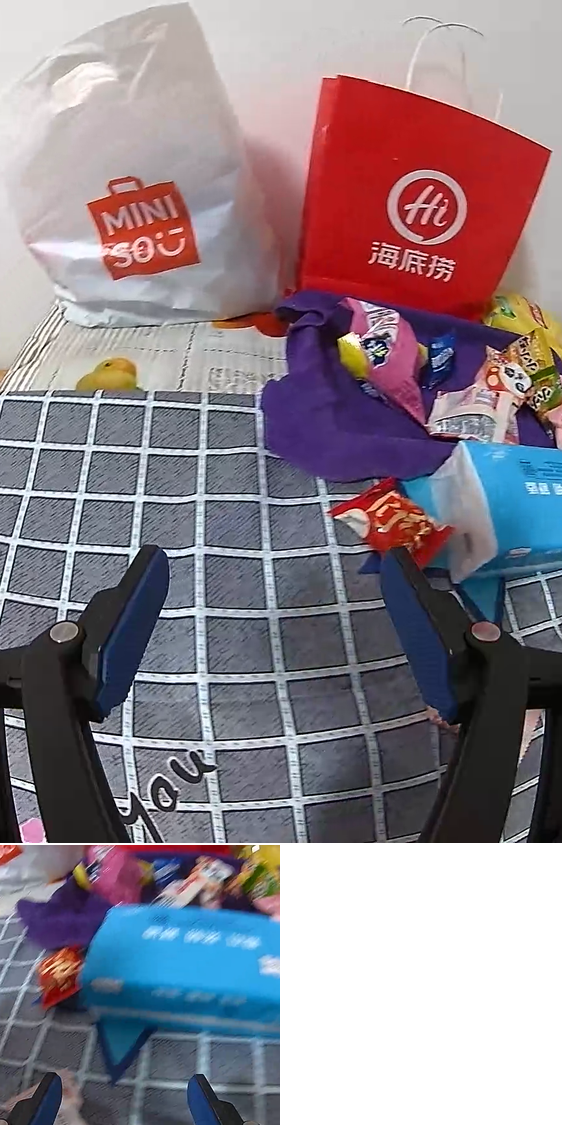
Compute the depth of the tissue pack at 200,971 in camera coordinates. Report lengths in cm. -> 14.7
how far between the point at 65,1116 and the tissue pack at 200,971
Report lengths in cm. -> 12.0
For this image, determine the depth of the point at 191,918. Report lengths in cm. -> 17.7
